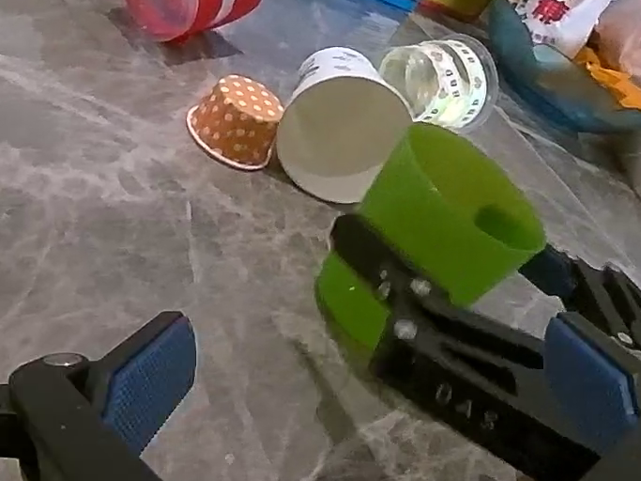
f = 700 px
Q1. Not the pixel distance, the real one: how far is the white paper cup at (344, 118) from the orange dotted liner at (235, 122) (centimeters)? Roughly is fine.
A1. 5cm

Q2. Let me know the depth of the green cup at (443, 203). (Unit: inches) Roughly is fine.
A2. Roughly 10in from the viewpoint.

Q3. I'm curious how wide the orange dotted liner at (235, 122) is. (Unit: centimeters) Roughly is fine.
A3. Looks like 4cm.

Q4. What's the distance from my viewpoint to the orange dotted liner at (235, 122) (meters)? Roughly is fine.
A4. Roughly 0.33m from the viewpoint.

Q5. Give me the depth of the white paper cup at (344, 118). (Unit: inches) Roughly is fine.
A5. Maybe 14in.

